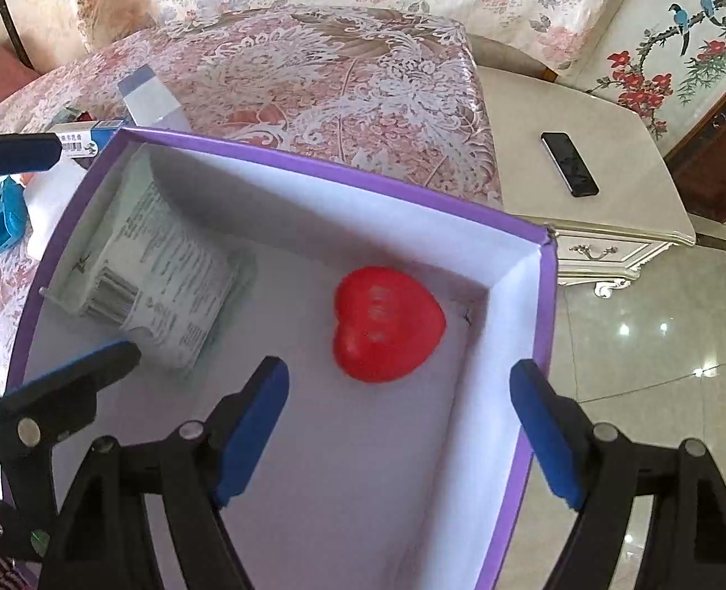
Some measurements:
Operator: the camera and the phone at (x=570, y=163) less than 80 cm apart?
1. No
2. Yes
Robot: 2
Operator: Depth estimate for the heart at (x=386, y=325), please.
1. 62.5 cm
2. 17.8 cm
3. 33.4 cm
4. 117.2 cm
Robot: 2
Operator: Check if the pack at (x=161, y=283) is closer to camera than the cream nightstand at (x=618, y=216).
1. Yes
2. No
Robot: 1
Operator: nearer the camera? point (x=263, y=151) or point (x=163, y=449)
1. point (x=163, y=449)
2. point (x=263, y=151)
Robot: 1
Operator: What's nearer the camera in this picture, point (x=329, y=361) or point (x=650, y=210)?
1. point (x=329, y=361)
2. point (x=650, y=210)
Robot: 1
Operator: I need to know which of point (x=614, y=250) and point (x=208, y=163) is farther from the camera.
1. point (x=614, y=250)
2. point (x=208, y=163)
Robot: 1
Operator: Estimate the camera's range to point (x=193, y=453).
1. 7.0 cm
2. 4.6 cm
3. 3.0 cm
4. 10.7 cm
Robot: 1
